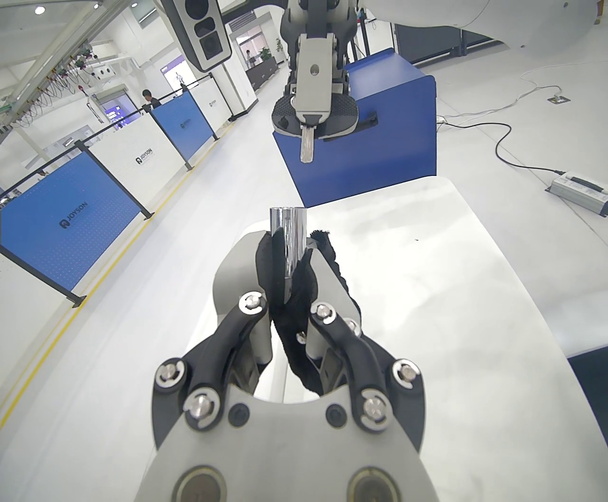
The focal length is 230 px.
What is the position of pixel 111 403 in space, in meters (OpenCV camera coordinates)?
(-1.036, 0.855, 1.233)

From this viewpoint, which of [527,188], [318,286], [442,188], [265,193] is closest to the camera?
[318,286]

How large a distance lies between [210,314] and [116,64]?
7177 mm

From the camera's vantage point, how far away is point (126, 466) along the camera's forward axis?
94.4cm

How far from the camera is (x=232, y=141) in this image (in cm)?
443.0

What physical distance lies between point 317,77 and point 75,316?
306.1 centimetres

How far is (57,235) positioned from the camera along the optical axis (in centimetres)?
224.7

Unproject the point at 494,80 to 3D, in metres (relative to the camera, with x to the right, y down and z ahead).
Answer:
(2.047, -1.755, 2.073)

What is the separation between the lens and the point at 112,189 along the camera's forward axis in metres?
2.836

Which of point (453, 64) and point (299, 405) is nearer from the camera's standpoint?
point (299, 405)

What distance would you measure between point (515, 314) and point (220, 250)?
1.838m

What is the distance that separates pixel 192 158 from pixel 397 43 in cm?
388.9

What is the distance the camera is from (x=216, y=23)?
16.9 centimetres

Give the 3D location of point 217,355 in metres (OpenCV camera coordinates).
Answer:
(-0.023, 0.031, 0.069)

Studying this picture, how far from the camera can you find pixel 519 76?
1950 millimetres

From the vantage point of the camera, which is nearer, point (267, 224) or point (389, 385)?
point (389, 385)

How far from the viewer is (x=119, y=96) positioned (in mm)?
4834

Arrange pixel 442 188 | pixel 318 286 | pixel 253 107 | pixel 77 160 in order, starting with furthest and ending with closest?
pixel 253 107 → pixel 77 160 → pixel 442 188 → pixel 318 286

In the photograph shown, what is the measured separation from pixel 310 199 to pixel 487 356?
604 mm

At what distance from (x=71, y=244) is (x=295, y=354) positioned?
329.6cm

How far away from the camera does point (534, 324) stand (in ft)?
0.922

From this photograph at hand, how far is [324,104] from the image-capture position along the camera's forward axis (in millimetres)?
135

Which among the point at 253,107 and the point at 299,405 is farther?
the point at 253,107
